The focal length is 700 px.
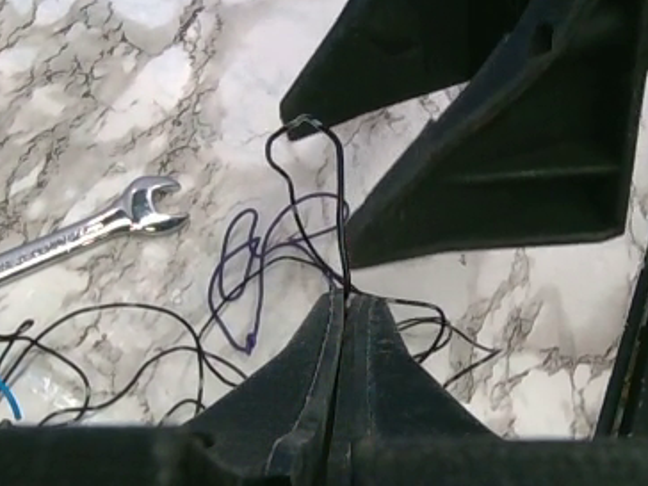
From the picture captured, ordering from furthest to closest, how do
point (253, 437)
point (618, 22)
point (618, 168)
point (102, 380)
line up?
point (102, 380) > point (618, 168) > point (618, 22) > point (253, 437)

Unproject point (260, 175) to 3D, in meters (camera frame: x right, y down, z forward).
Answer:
(-0.032, -0.035, 0.359)

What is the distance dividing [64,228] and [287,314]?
4.09 inches

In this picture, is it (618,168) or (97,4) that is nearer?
(618,168)

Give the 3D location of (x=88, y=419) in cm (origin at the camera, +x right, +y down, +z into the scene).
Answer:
(-9.1, 6.8, 28.0)

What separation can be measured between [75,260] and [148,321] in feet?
0.132

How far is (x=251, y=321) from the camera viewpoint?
32.2 centimetres

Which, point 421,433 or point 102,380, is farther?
point 102,380

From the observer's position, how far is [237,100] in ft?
1.232

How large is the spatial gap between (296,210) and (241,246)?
3.7 cm

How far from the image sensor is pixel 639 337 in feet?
1.315

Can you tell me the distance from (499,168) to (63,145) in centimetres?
21.9

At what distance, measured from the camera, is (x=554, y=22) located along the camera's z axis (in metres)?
0.160

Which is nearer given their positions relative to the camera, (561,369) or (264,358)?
(264,358)

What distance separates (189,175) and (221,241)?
3.8cm

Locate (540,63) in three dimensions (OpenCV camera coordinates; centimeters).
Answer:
(5.3, -4.4, 16.5)

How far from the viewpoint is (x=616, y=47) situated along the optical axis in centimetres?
16.5

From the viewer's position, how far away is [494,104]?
0.174 meters

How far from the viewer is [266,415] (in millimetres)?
84

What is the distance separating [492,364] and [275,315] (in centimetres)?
11.7

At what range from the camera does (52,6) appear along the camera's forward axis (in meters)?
0.361

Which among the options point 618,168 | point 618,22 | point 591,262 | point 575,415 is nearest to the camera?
point 618,22

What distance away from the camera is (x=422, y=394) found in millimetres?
90
